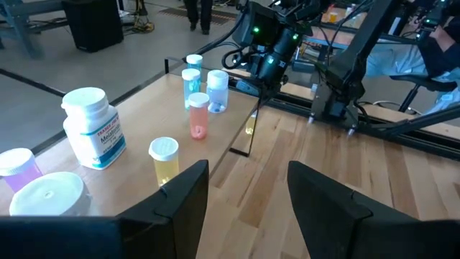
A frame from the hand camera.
(1) If the yellow bottle near column 163, row 150 is going to bump into the white bottle near column 91, row 122 by moving sideways, it has to move which way in the picture, left or right?
A. right
B. left
Solution: B
(2) Which piece, right or left, would the white bottle near column 91, row 122 land in if the picture were sliced top to bottom at a point between the pink bottle near column 198, row 98 and the white bottle near column 91, row 122?
A. left
B. right
Solution: A
(3) Sweeping upward from the bottom border of the picture, would the pink bottle near column 198, row 98 be reached before the yellow bottle near column 163, row 150?
A. no
B. yes
Solution: A
